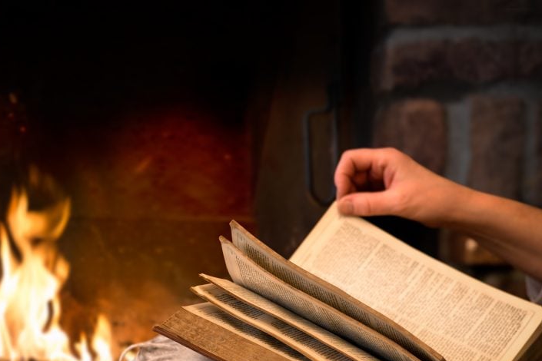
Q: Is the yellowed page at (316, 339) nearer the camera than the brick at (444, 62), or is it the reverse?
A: yellowed page
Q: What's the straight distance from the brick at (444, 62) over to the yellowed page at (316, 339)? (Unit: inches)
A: 22.1
